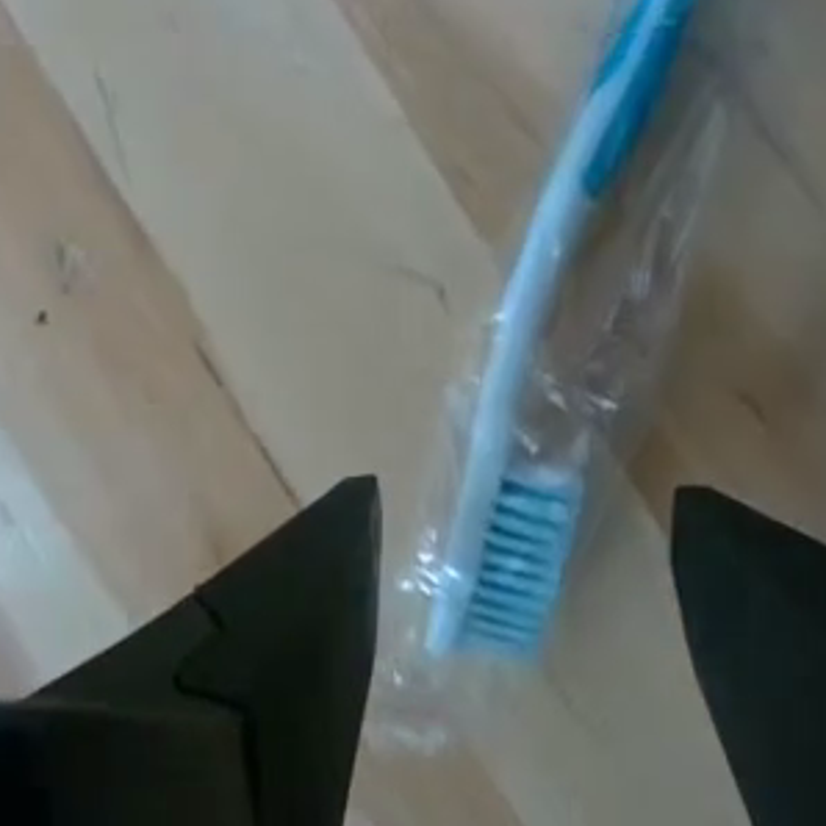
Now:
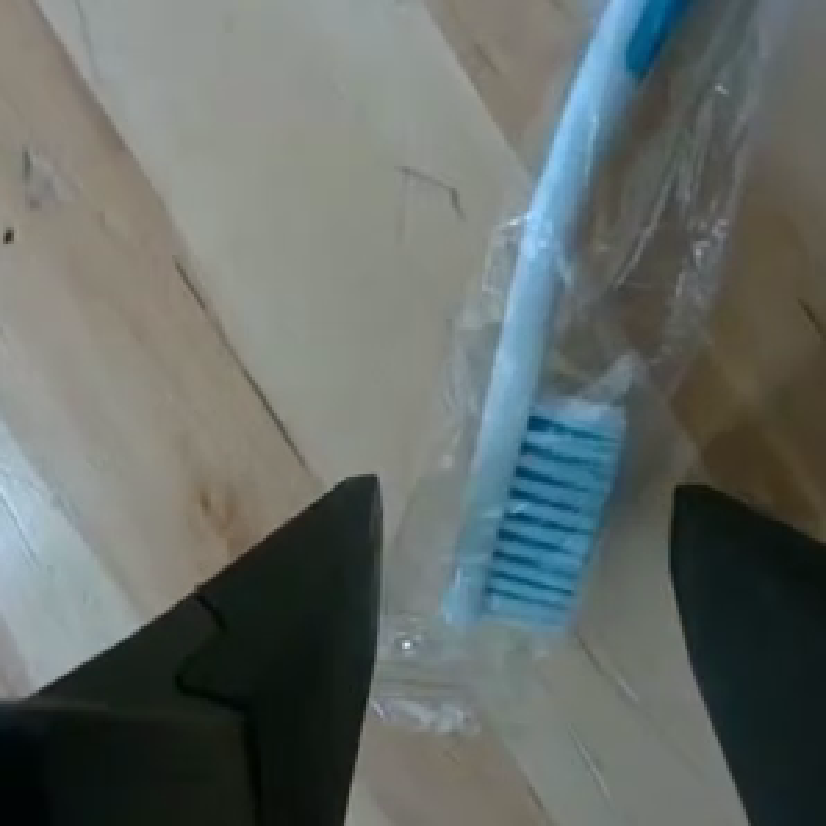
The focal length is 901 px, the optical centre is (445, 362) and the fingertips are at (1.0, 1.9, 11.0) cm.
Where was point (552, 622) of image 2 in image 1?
[523, 657]
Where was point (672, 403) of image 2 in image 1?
[627, 469]
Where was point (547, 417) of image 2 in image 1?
[518, 482]
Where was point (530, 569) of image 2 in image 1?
[502, 611]
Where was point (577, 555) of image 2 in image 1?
[543, 601]
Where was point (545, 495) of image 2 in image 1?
[515, 549]
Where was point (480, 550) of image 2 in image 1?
[461, 590]
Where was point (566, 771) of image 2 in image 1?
[537, 790]
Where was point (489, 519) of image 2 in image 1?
[467, 564]
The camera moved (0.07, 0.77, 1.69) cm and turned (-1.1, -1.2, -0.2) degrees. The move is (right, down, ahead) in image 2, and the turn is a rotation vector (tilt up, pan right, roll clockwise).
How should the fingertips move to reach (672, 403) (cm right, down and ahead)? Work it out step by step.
Match in image 1: (627, 469)
Lens distortion: small
Without the rotation = (627, 469) rotated by (1.1, 1.2, 0.2) degrees = (646, 453)
Parallax in y = 453 - 403 = 50 px
Pixels from centre = 453 - 362 = 91 px
Depth = (focal length · move down - pixels from centre · move ahead) / parallax = (901 · 0.77 - 91 · 1.69) / 50 = (693.77 - 153.79) / 50 = 539.98 / 50 = 10.8 cm
Right of the camera = (x - centre x) · depth / focal length = (672 - 445) · 10.8 / 901 = 2.7 cm
Down from the camera = (y - centre y) · depth / focal length = (403 - 362) · 10.8 / 901 = 0.5 cm
From the fingertips = (right, down, depth) - fingertips = (2.7, 0.5, 10.8) - (1.0, 1.9, 11.0) = (1.7, -1.4, -0.2) cm
Between the fingers? maybe
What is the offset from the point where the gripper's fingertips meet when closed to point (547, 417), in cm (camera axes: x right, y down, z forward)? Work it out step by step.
Match in image 1: (518, 482)
Lens distortion: small
Without the rotation = (518, 482) rotated by (1.1, 1.2, 0.2) degrees = (536, 465)
Parallax in y = 465 - 417 = 48 px
Pixels from centre = 465 - 362 = 103 px
Depth = (focal length · move down - pixels from centre · move ahead) / parallax = (901 · 0.77 - 103 · 1.69) / 48 = (693.77 - 174.07) / 48 = 519.7 / 48 = 10.8 cm
Right of the camera = (x - centre x) · depth / focal length = (547 - 445) · 10.8 / 901 = 1.2 cm
Down from the camera = (y - centre y) · depth / focal length = (417 - 362) · 10.8 / 901 = 0.7 cm
From the fingertips = (right, down, depth) - fingertips = (1.2, 0.7, 10.8) - (1.0, 1.9, 11.0) = (0.2, -1.2, -0.2) cm
Between the fingers? maybe
